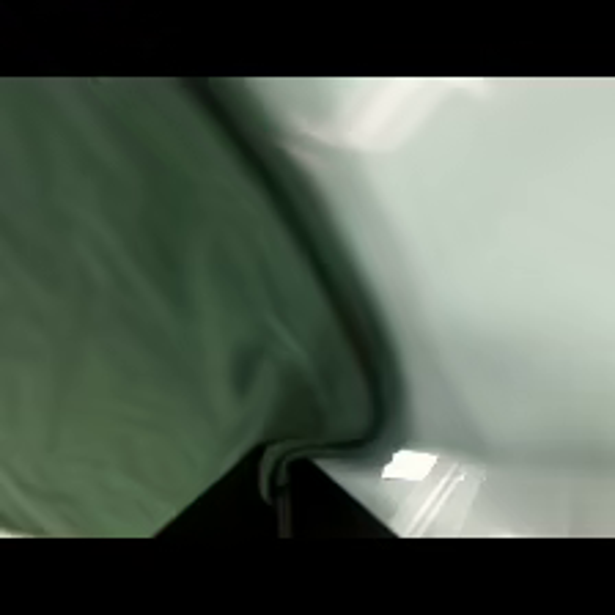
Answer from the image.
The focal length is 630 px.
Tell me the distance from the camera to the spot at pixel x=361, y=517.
approx. 5.5 inches

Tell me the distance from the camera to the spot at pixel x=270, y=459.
approx. 7.2 inches

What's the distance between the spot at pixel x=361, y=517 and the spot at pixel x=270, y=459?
approx. 1.8 inches

